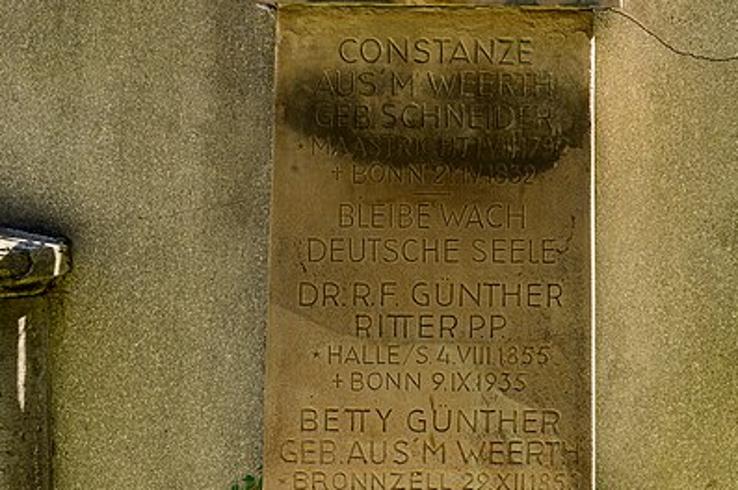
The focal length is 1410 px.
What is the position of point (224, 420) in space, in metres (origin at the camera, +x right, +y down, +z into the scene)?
(-0.44, 0.54, 4.30)

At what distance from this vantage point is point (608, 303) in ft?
13.8

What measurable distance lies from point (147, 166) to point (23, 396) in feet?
2.51

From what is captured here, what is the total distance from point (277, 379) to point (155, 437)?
59cm

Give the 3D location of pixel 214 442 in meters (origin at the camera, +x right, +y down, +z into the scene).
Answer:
(-0.47, 0.60, 4.31)

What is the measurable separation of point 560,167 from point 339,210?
24.5 inches

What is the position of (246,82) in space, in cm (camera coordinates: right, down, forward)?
(-36, -48, 420)

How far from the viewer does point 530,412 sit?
392 centimetres

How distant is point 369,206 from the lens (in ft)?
12.8

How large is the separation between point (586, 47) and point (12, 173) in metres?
1.73

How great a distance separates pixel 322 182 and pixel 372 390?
0.59 metres

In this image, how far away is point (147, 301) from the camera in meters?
4.28

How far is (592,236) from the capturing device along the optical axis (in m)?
3.87

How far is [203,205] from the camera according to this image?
4.25m

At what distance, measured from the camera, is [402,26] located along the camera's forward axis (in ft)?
12.8

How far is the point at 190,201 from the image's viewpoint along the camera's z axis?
4254mm

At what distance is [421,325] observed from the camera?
12.9 ft

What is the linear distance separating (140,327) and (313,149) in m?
0.84
